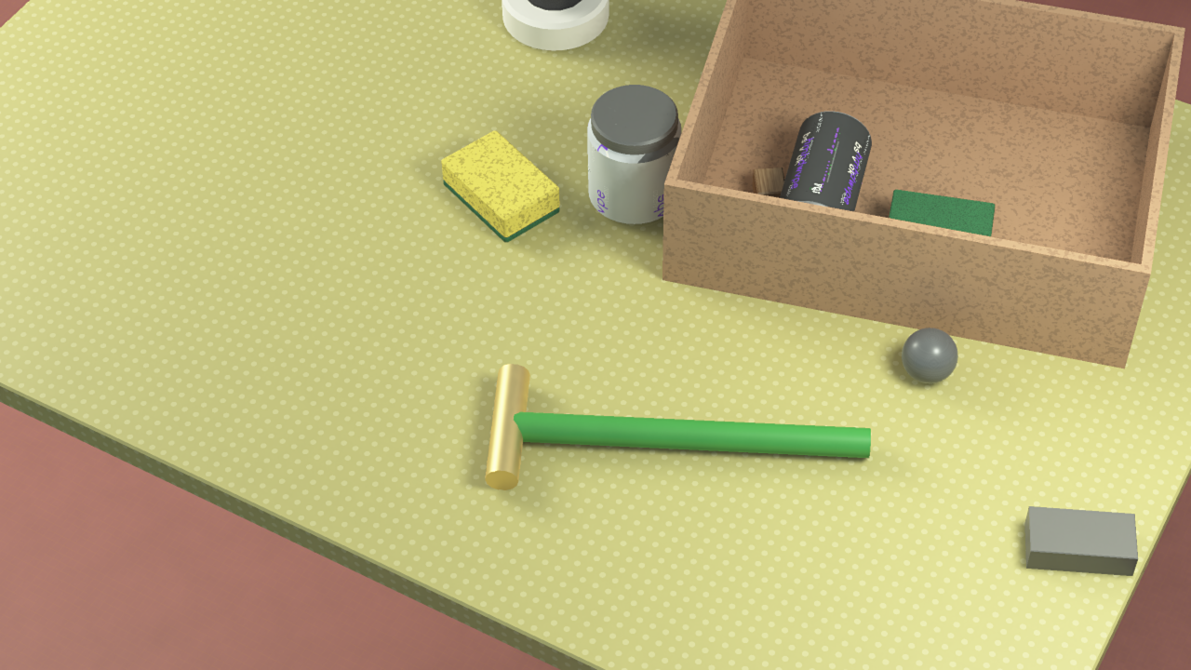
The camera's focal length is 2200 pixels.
Along the camera's viewing axis, the block at (1080,541) is 1.71 m out.
The camera is separated from the sponge at (501,186) by 1.95 m.
The photo places pixel (1169,416) at a depth of 1.82 m.
The photo places pixel (604,535) at a depth of 1.75 m.
The estimated distance from the block at (1080,541) to the jar at (631,152) is 0.50 m.
